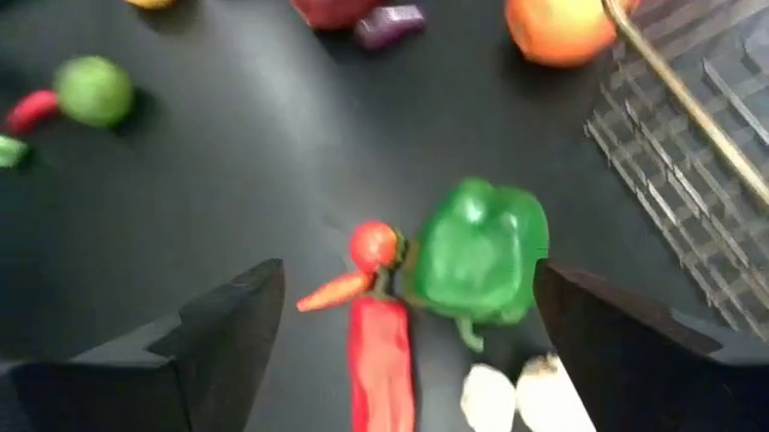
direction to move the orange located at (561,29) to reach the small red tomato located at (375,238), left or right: left
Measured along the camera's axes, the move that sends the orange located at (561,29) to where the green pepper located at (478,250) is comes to 6 centimetres to the left, 13 centimetres down and 4 centimetres back.
